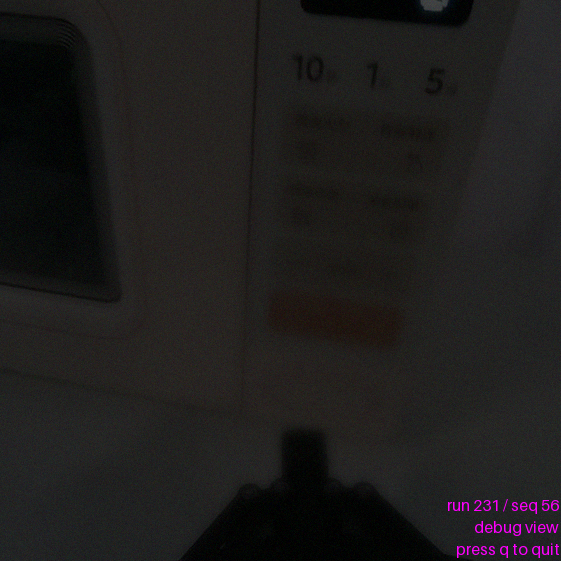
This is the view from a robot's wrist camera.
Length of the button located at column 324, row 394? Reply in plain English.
That's around 5.8 cm.
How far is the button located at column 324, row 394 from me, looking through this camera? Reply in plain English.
The button located at column 324, row 394 sits about 23.1 cm away.
